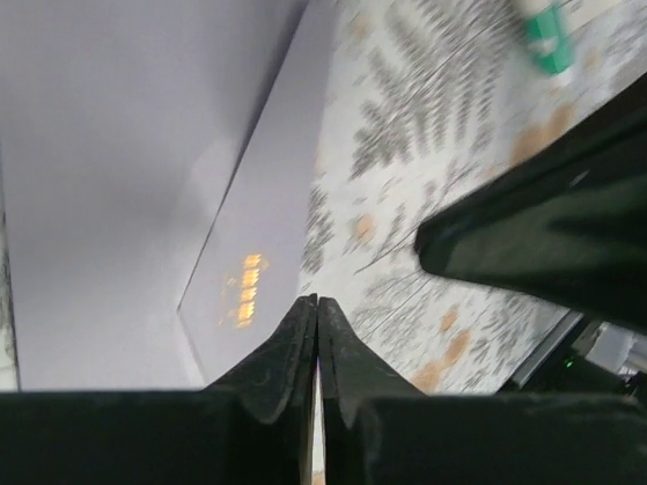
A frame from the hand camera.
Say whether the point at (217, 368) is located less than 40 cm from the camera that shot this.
Yes
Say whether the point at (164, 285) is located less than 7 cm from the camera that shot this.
No
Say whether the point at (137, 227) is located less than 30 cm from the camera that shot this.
Yes
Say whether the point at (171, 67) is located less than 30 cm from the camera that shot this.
Yes
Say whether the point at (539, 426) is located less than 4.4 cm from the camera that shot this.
Yes
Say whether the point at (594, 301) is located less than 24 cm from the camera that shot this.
Yes
